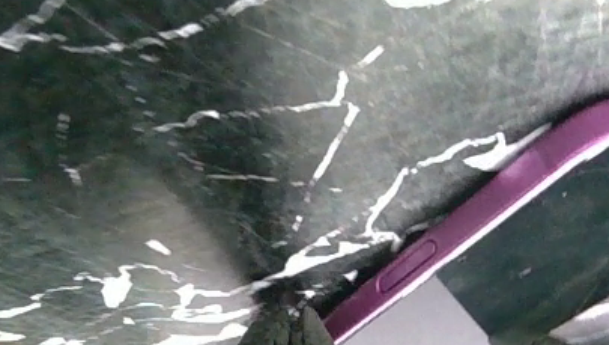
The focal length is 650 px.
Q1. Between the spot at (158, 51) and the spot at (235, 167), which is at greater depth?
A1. It's the spot at (235, 167).

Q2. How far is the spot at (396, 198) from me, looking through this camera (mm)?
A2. 118 millimeters.

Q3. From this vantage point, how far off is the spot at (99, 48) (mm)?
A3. 76 millimeters, roughly.

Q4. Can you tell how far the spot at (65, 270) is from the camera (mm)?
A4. Estimated at 112 millimeters.

